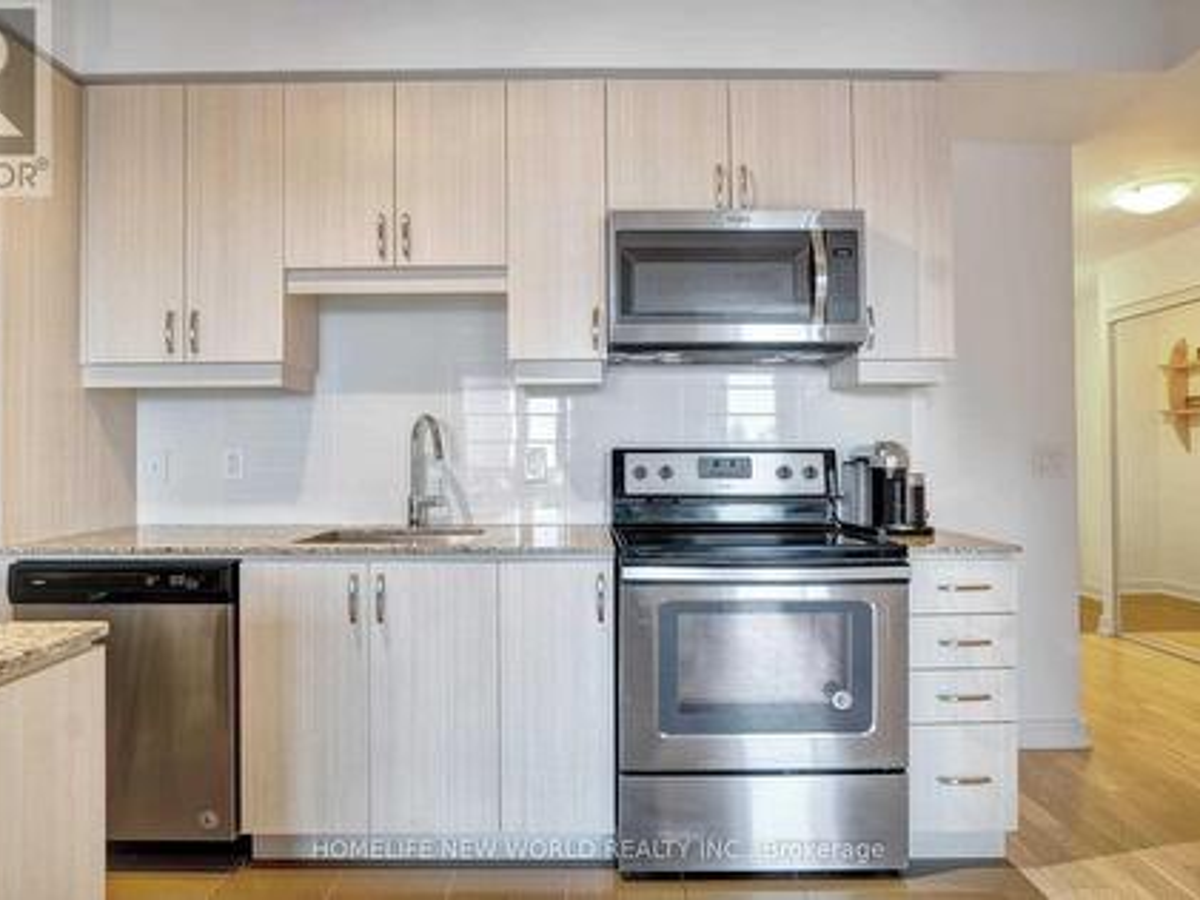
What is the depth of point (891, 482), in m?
2.58
